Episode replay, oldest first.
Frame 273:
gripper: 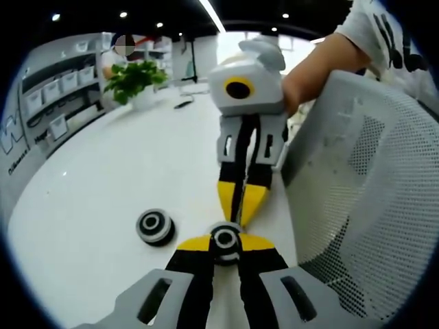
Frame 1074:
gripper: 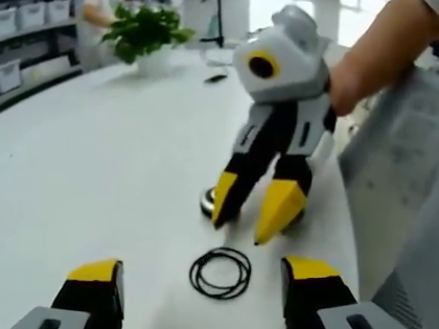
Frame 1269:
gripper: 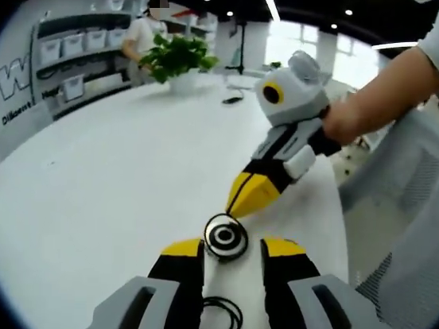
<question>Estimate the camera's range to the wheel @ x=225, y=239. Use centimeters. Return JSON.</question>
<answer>{"estimate_cm": 15.1}</answer>
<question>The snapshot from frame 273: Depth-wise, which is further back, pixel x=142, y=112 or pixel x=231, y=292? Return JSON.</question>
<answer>{"estimate": "pixel x=142, y=112"}</answer>
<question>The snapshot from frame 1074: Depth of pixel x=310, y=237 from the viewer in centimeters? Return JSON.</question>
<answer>{"estimate_cm": 20.1}</answer>
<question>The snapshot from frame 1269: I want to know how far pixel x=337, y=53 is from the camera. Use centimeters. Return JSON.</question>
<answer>{"estimate_cm": 305.8}</answer>
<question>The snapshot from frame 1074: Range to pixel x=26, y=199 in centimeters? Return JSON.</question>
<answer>{"estimate_cm": 22.2}</answer>
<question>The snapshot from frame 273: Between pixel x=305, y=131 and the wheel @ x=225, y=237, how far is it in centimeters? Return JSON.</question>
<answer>{"estimate_cm": 19.7}</answer>
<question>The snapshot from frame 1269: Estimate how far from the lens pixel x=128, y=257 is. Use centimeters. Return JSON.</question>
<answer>{"estimate_cm": 14.1}</answer>
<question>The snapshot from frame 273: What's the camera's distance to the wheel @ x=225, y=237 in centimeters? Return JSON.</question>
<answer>{"estimate_cm": 12.5}</answer>
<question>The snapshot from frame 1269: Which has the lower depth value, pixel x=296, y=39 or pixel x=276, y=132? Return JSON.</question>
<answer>{"estimate": "pixel x=276, y=132"}</answer>
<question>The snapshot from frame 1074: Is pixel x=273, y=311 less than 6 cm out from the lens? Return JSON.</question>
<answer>{"estimate": false}</answer>
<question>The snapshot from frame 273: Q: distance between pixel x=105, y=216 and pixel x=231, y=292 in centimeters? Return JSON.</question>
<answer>{"estimate_cm": 19.5}</answer>
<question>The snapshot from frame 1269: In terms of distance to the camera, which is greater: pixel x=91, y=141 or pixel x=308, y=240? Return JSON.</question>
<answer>{"estimate": "pixel x=91, y=141"}</answer>
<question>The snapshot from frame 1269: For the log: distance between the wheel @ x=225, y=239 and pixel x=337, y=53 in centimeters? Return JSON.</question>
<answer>{"estimate_cm": 539.4}</answer>
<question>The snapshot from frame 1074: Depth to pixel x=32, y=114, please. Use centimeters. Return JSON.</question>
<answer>{"estimate_cm": 52.4}</answer>
